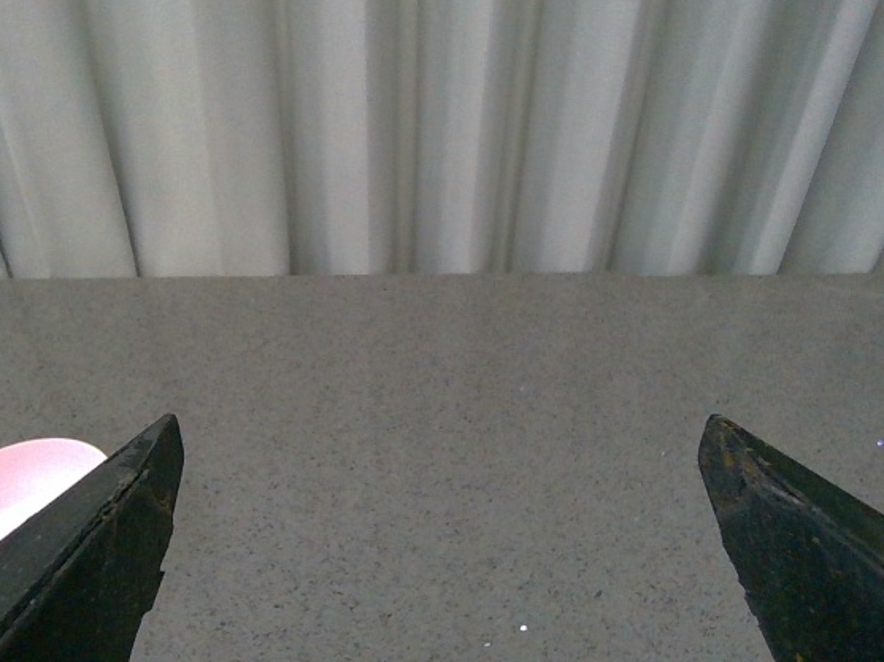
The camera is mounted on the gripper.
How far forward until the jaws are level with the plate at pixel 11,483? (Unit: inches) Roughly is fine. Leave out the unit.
9

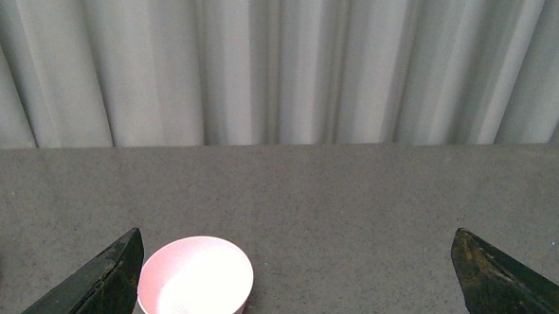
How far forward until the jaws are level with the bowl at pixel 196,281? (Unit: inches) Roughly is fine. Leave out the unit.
9

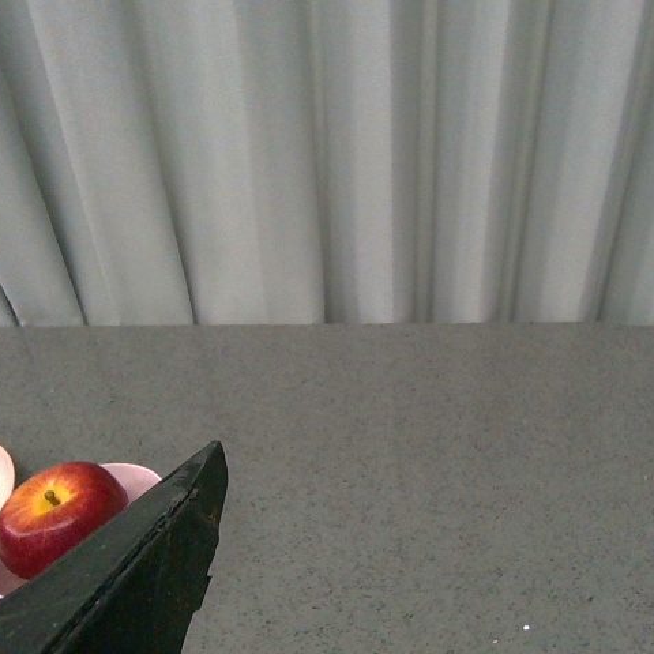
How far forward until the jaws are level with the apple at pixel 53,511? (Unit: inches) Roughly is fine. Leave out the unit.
7

